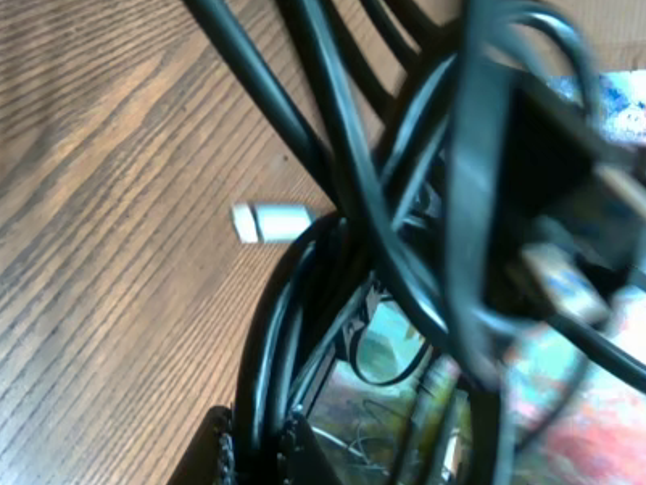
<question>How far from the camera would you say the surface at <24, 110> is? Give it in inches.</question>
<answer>6.3 inches</answer>
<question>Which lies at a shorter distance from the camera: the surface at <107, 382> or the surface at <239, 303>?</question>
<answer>the surface at <107, 382></answer>
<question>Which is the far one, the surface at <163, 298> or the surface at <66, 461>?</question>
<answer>the surface at <163, 298></answer>
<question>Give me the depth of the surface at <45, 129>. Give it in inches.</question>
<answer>6.6 inches</answer>
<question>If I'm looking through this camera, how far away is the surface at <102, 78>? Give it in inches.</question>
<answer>7.5 inches</answer>
